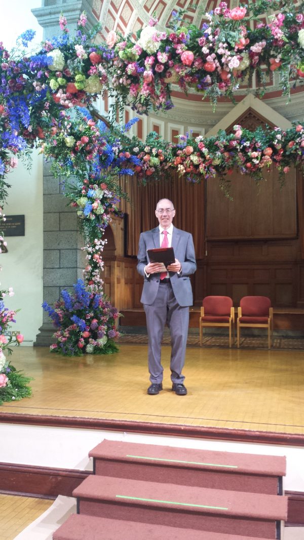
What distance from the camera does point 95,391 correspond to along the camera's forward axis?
4.15 m

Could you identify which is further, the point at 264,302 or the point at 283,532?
the point at 264,302

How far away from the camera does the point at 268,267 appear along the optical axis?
1012 centimetres

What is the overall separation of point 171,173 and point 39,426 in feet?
13.9

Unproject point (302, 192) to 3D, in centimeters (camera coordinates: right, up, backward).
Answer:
(304, 157, -972)

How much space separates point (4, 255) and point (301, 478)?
18.3ft

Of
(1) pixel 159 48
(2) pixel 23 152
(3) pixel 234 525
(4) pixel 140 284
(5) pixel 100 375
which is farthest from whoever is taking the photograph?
(4) pixel 140 284

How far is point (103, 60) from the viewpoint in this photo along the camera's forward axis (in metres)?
3.60

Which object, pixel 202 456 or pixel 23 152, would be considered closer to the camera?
pixel 202 456

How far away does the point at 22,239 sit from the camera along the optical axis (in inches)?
285

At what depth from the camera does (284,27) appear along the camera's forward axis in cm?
323

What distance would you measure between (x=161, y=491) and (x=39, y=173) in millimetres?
5463

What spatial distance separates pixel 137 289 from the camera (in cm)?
1022

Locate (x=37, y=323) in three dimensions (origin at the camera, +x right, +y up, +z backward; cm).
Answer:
(-171, -79, -717)

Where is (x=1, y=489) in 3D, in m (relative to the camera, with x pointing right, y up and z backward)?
(-1.01, -1.48, -3.23)

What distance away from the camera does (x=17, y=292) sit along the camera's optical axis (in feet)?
23.8

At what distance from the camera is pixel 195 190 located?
10188mm

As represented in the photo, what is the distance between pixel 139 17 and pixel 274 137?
4.62 meters

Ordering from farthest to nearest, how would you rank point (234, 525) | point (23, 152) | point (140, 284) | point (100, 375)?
point (140, 284) > point (23, 152) > point (100, 375) > point (234, 525)

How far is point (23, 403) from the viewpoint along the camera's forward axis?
3.69 metres

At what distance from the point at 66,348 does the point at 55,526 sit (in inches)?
141

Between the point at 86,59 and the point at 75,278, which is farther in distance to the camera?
the point at 75,278

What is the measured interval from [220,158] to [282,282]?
4.70 m
